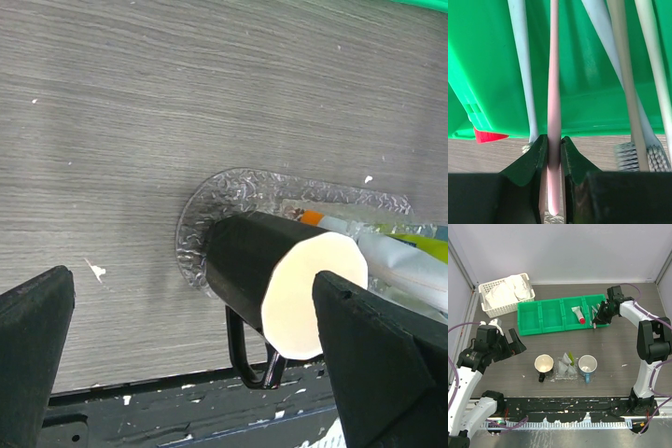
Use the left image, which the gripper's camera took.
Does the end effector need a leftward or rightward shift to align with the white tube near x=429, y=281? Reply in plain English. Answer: To line up with the white tube near x=429, y=281, the gripper must shift right.
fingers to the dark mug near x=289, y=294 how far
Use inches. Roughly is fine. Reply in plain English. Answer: Right now, the dark mug near x=289, y=294 is 4 in from the gripper tips.
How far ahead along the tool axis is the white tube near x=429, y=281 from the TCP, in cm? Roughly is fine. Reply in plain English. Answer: Along the gripper's pointing direction, the white tube near x=429, y=281 lies ahead of the fingertips by 6 cm.
